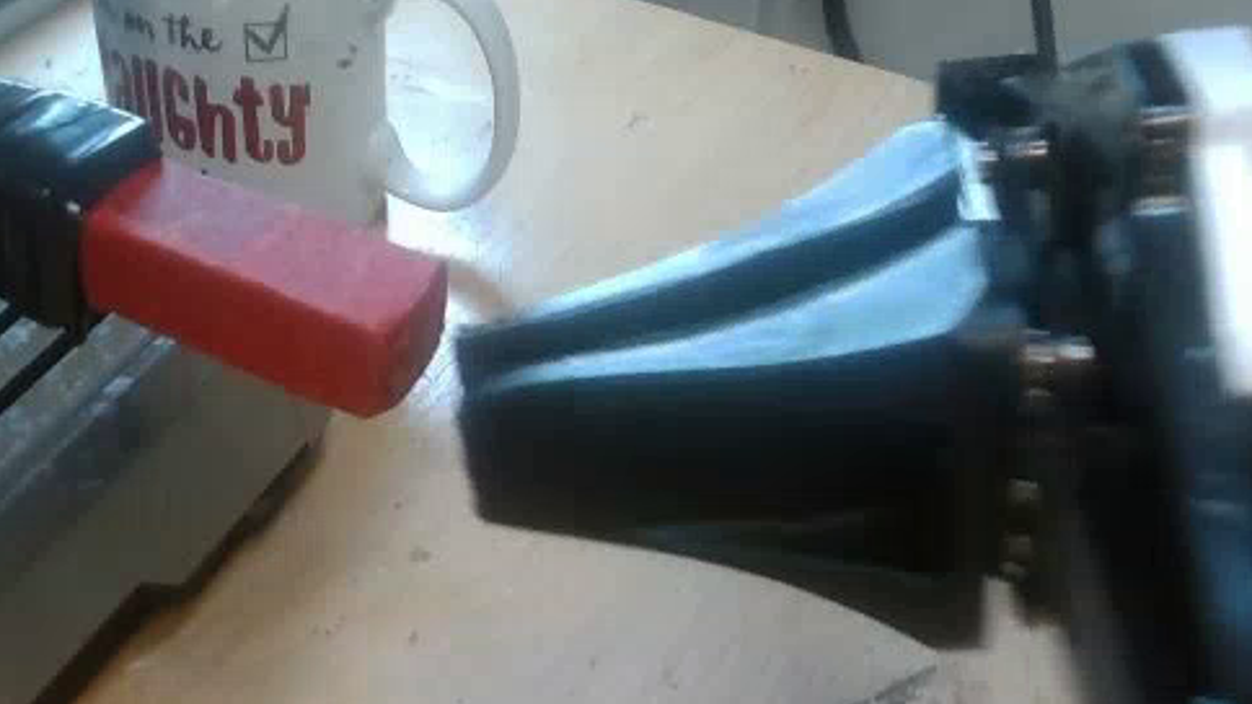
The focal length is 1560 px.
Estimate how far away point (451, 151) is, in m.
0.527
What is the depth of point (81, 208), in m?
0.221
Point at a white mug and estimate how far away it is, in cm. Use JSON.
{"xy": [244, 24], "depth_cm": 41.9}
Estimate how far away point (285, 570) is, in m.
0.379
